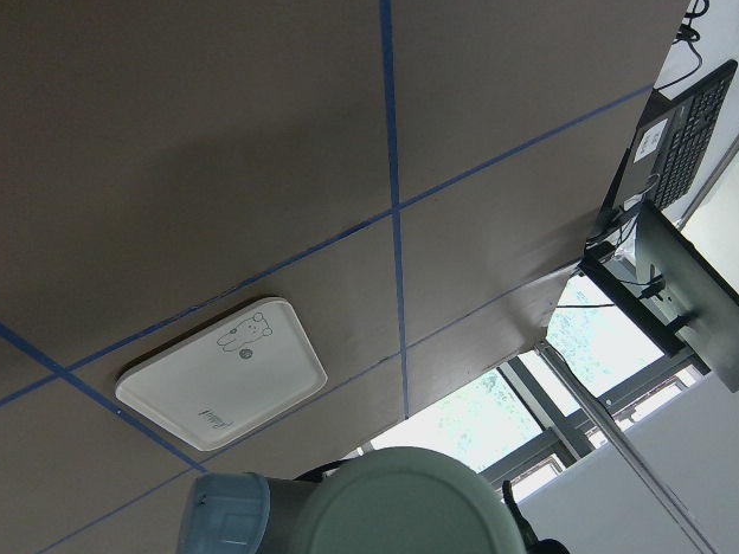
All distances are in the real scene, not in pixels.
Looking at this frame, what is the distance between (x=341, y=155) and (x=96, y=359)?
13.10 inches

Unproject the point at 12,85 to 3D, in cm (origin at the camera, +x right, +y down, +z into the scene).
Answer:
(-22.2, -11.9, 34.0)

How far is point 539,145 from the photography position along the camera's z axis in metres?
0.699

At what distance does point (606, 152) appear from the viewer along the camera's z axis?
80.5 cm

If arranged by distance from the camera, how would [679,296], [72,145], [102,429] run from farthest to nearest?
[679,296]
[102,429]
[72,145]

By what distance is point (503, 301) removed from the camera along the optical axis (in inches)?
41.11

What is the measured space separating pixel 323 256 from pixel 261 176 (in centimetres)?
16.3

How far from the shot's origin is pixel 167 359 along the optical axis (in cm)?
63.1

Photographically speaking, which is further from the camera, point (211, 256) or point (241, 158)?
point (211, 256)

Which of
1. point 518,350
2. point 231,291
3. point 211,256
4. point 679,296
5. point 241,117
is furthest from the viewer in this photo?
point 518,350

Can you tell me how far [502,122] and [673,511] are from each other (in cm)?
99.3

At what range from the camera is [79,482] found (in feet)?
2.450

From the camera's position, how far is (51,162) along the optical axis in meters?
0.391

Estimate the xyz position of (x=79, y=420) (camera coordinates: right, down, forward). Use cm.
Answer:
(-33.9, 16.9, 64.0)

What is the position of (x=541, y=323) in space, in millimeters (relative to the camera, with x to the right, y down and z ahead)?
(401, 109, 1280)

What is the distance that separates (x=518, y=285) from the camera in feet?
3.372

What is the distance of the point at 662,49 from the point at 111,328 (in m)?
0.712

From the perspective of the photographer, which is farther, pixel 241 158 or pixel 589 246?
pixel 589 246

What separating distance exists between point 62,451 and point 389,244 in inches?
18.73

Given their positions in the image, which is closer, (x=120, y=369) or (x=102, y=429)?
(x=120, y=369)

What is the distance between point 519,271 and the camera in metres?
0.975

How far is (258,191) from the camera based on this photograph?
51.3 cm

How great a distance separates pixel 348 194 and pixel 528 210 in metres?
0.351
